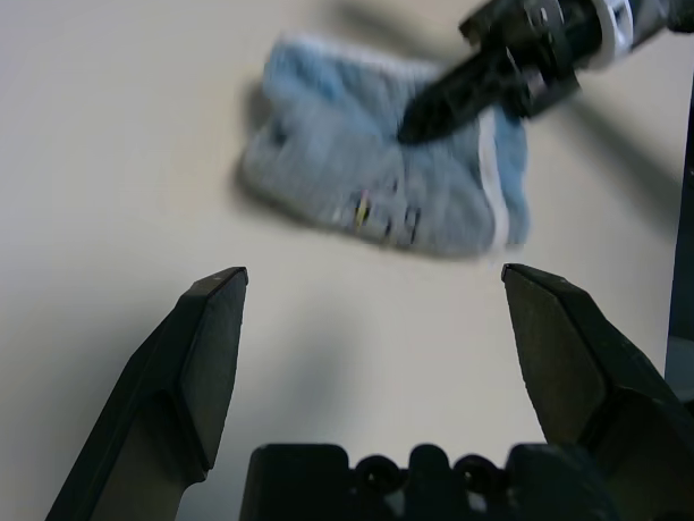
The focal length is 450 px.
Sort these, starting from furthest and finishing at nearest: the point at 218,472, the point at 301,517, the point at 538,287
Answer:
the point at 218,472
the point at 538,287
the point at 301,517

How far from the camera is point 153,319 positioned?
7.90 inches

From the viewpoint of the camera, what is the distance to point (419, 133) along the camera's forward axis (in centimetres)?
25.0

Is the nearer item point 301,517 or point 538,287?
point 301,517

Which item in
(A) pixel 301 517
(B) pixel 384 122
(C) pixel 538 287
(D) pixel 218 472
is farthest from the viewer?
(B) pixel 384 122

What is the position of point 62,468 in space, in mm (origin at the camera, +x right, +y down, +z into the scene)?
(-105, 77, 162)

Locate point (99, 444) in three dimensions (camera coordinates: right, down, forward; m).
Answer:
(-0.039, 0.029, 0.070)

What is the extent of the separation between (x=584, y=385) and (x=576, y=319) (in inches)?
0.53

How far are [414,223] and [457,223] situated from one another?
0.025 m

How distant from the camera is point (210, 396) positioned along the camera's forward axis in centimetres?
9.5

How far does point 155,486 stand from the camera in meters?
0.079

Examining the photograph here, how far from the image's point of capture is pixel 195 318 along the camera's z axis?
0.312 ft

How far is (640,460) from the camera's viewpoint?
0.072 m

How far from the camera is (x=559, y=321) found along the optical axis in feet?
0.304

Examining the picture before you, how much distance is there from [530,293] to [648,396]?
0.039 m

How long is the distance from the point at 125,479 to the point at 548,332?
0.086 m

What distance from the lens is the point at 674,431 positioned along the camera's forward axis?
0.216 feet

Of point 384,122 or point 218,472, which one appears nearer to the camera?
point 218,472

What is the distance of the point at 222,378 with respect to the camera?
10.4 centimetres

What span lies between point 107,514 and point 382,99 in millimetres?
234

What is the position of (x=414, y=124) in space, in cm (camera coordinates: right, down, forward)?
(3.7, -7.6, 25.0)

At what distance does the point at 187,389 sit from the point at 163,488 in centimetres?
1.8

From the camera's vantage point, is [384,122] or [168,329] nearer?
[168,329]
